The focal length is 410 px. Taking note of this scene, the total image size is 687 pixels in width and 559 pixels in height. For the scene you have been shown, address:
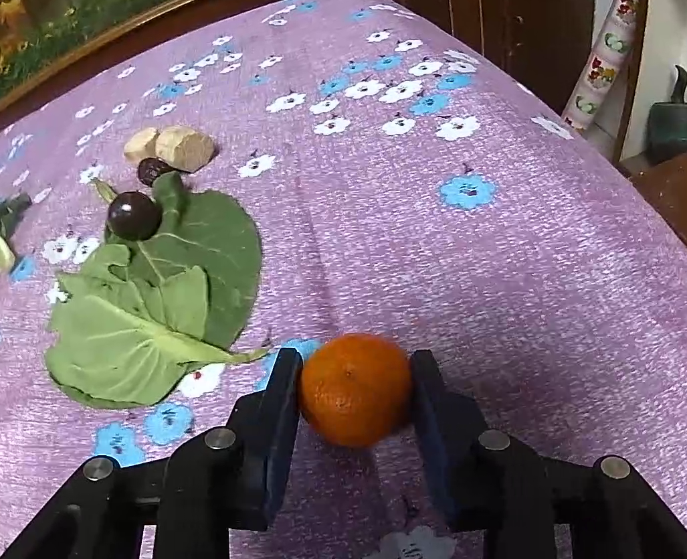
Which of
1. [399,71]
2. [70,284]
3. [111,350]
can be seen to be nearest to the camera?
[111,350]

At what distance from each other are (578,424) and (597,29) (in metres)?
1.53

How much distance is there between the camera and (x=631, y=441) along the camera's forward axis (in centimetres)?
9.5

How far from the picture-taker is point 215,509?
0.06 m

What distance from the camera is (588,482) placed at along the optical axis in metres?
0.07

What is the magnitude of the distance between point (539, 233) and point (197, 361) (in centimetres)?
14.0

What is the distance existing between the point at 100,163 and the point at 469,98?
10.91 inches

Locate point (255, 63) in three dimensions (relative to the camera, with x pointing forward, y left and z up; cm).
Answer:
(32.9, 8.0, 19.4)

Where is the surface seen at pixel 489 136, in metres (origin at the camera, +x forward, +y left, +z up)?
(0.183, -0.071, 0.069)

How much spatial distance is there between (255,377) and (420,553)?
8.1cm

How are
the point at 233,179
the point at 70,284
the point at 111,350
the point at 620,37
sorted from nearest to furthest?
the point at 111,350 < the point at 70,284 < the point at 233,179 < the point at 620,37

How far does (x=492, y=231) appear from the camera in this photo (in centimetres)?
15.2

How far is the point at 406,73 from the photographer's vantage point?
23.9 centimetres

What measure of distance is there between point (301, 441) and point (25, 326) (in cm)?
18.0

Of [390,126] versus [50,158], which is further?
[50,158]

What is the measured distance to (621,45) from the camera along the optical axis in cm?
82.1

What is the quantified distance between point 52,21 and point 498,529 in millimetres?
1453

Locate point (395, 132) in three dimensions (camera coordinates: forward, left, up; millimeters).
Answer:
(205, -27, 77)

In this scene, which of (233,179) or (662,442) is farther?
(233,179)

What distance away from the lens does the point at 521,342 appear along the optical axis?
125mm

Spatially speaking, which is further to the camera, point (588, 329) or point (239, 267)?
point (239, 267)

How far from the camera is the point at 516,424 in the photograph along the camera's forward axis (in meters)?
0.11

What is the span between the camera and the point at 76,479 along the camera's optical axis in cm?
6.2
